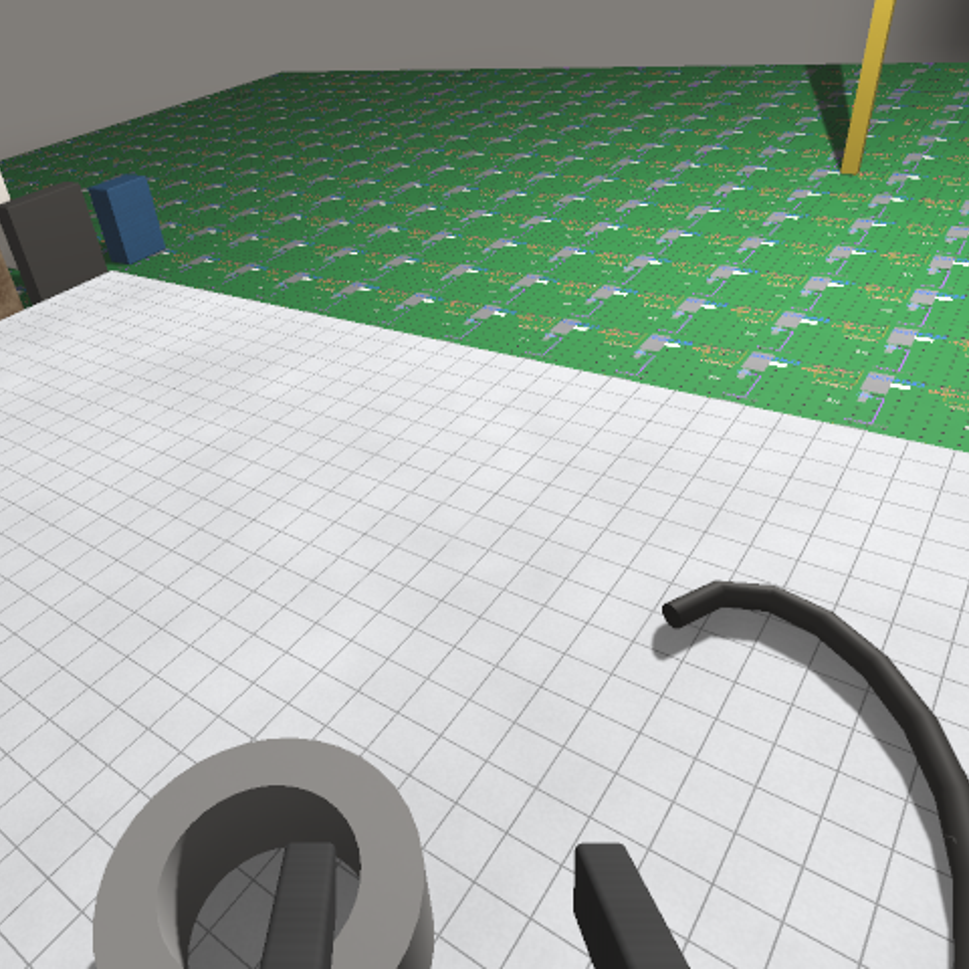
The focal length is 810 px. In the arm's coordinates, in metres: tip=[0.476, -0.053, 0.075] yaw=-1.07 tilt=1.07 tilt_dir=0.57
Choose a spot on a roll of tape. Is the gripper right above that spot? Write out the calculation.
Roll of tape: pixel (257, 820)
Where the gripper would land if lowered straight down: (465, 964)
Error right in the picture ~ -0.035 m
Error up in the picture ~ 0.021 m
Picture right, in the arm's axes = (cos(yaw), sin(yaw)) = (cos(-1.07), sin(-1.07)) = (0.480, -0.877)
Picture up, in the arm's axes = (-sin(yaw), cos(yaw)) = (0.877, 0.480)
Move = error right * picture right + error up * picture up = -0.035 * (0.480, -0.877) + 0.021 * (0.877, 0.480) = (0.002, 0.041) m
New position = tip + move = (0.476, -0.053) + (0.002, 0.041) = (0.478, -0.012) m
Length of the move = sqrt(0.002**2 + 0.041**2) = 0.041 m
Lined up (within 0.02 m)? 0.041 >= 0.02, so no
